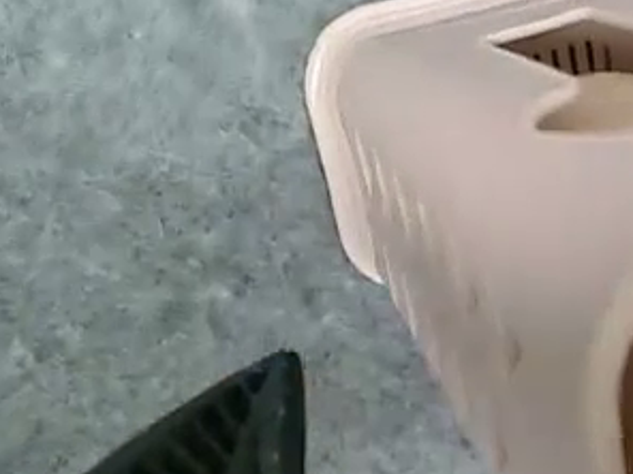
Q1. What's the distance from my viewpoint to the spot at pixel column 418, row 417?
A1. Around 27.2 cm.

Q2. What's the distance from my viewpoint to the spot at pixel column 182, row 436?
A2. Around 11.5 cm.

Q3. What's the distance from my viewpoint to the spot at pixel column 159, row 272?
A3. Around 24.1 cm.

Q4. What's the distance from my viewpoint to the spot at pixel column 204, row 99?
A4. Around 22.9 cm.

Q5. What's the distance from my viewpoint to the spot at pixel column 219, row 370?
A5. Around 25.4 cm.

